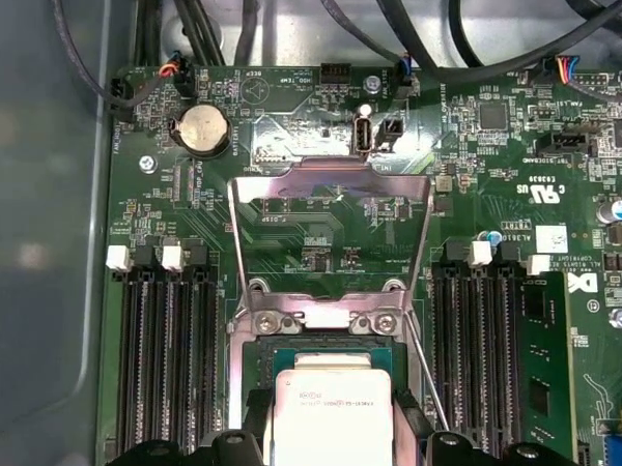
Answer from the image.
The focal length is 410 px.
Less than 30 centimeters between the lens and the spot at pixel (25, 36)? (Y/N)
Y
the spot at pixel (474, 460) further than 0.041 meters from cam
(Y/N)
Y
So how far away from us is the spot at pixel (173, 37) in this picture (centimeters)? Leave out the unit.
19.6
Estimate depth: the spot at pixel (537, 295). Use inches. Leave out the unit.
5.9
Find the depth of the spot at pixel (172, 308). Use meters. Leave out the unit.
0.163
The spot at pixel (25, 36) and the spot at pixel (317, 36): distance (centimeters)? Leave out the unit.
11.9
